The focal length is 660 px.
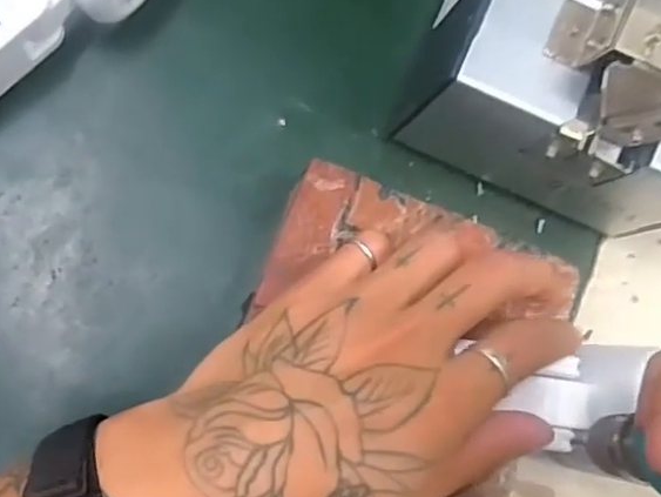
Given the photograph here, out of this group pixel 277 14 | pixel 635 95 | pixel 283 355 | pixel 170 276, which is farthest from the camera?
pixel 277 14

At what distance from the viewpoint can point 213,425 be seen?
22.8 centimetres

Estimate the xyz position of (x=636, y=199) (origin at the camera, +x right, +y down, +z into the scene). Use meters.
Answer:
(0.129, -0.020, 0.326)

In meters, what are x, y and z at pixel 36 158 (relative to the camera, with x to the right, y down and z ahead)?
(-0.144, -0.045, 0.308)

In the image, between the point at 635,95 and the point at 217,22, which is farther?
the point at 217,22

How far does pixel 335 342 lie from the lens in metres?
0.239

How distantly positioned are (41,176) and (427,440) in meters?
0.214

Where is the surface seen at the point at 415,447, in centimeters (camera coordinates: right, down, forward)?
(2.6, 6.7, 22.7)

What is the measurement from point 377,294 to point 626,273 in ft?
0.569

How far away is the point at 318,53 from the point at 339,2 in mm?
29

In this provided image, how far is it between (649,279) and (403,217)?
0.142 meters

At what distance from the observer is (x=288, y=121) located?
0.338 m

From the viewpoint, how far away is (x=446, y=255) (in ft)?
0.841

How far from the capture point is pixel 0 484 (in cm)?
22.2

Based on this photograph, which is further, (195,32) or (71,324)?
(195,32)

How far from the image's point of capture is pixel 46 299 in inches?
11.51

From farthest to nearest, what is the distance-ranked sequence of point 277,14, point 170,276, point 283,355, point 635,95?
1. point 277,14
2. point 170,276
3. point 635,95
4. point 283,355

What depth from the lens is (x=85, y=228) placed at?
0.308 metres

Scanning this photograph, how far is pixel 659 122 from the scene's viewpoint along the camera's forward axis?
0.282 m

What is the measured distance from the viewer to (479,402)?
0.778ft

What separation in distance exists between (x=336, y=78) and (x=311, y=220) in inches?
3.52

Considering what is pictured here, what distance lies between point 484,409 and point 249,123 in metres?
0.177

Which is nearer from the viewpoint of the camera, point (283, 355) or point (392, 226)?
point (283, 355)
